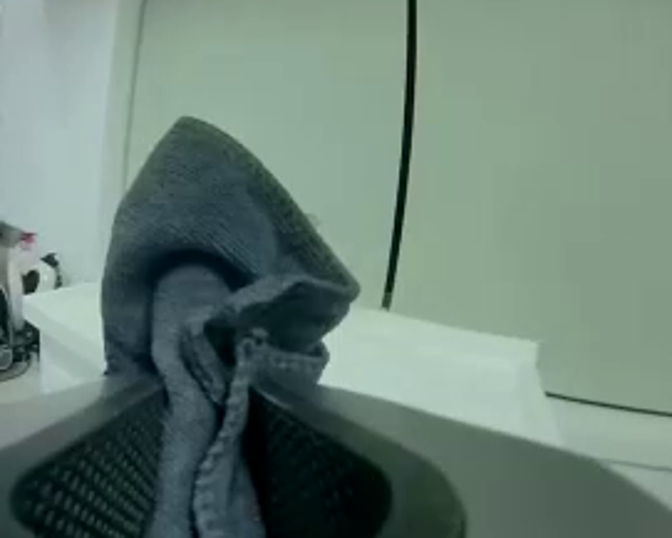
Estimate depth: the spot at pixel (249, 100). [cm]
About 163.2cm.
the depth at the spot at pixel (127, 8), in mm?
About 1680mm.
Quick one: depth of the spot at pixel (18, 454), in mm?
About 50mm.
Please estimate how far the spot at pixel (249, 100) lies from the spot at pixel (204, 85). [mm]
About 313mm.
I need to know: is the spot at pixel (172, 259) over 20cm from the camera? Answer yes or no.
No.
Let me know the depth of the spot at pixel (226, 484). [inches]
About 3.9in.
